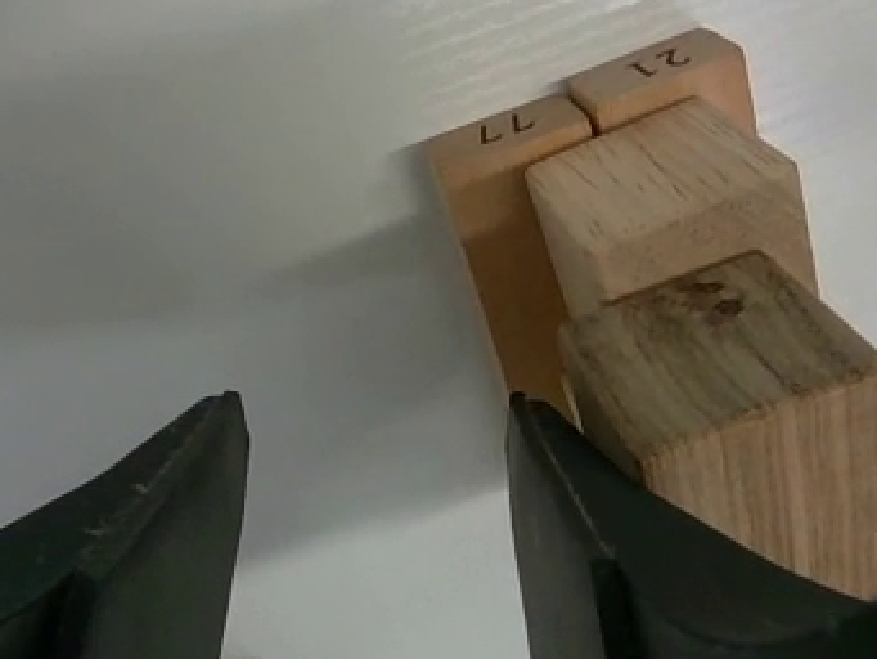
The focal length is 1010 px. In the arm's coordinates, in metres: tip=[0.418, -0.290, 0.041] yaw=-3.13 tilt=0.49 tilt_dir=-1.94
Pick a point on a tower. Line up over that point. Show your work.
Tower: at (690, 317)
Spot straight below the gripper: (345, 334)
Offset right in the picture: about 0.035 m
Offset up in the picture: about 0.025 m
Picture right, in the arm's axes = (cos(yaw), sin(yaw)) = (cos(-3.13), sin(-3.13)) = (-1.000, -0.012)
Picture up, in the arm's axes = (-sin(yaw), cos(yaw)) = (0.012, -1.000)
Move = offset right * picture right + offset up * picture up = 0.035 * (-1.000, -0.012) + 0.025 * (0.012, -1.000) = (-0.035, -0.025) m
Target = tip + move = (0.418, -0.290) + (-0.035, -0.025) = (0.383, -0.315) m
Distance to move = sqrt((-0.035)^2 + (-0.025)^2) = 0.043 m
Already lined up (within 0.02 m)? 0.043 >= 0.02, so no
